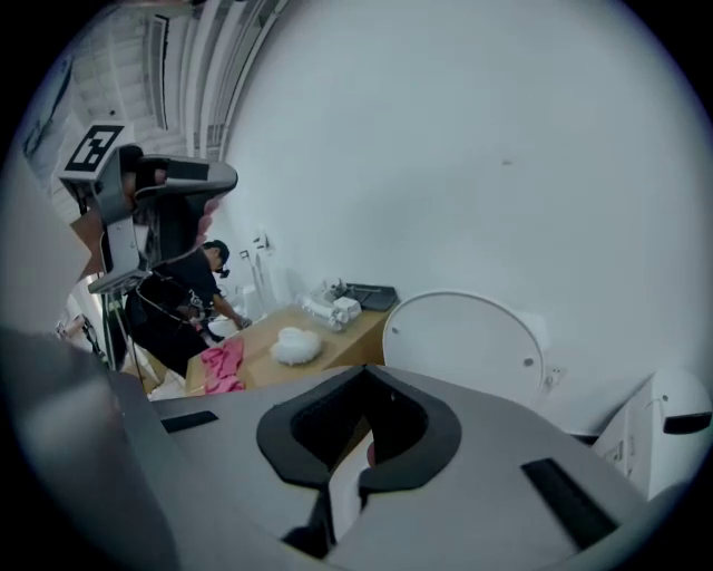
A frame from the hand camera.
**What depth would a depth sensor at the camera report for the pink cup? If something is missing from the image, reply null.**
null

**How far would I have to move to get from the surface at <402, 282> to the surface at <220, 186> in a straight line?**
575 mm.

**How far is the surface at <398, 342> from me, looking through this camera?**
396 mm.

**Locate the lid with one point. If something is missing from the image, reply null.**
<462, 346>

